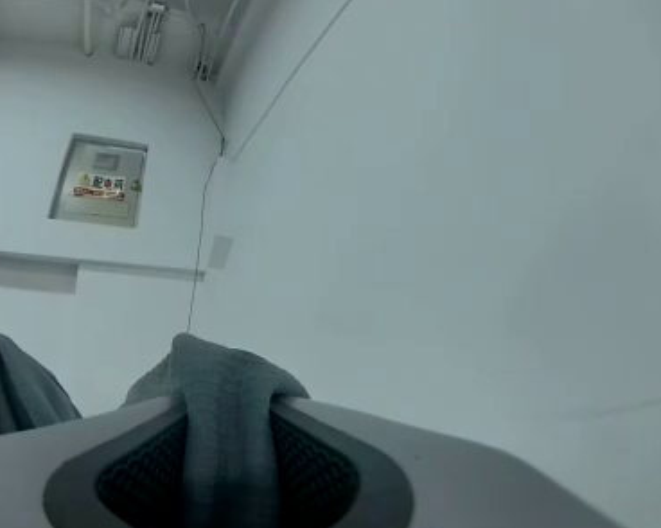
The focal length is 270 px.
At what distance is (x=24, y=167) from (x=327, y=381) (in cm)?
165.2

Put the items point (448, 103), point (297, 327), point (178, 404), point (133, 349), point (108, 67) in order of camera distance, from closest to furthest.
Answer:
point (178, 404), point (448, 103), point (297, 327), point (133, 349), point (108, 67)

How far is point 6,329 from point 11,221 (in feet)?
1.726

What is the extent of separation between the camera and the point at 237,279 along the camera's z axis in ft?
3.855

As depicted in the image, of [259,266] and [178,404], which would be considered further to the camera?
[259,266]

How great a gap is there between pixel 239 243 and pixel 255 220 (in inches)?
6.60

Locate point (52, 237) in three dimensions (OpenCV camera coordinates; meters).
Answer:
(-1.205, -0.116, 0.791)

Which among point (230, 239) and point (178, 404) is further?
point (230, 239)

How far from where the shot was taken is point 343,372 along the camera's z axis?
67.5 centimetres

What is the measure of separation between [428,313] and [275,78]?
111.4cm

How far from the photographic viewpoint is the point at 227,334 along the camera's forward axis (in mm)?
1195

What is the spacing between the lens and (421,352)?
1.753 feet

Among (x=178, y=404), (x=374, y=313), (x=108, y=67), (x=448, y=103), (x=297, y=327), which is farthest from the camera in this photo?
(x=108, y=67)

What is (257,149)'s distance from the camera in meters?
1.143

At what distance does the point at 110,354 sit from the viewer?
900 millimetres

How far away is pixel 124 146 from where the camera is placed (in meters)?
1.116

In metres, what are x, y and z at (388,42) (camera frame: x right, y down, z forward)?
(0.183, -0.552, 0.601)

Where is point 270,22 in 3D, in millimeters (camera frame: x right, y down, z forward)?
(-222, -1257, 1116)

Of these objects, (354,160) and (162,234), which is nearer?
(354,160)

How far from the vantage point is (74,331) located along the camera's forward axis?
0.818 m

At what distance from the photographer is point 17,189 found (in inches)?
27.46

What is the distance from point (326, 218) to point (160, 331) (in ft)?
3.062

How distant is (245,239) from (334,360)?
69.2 centimetres
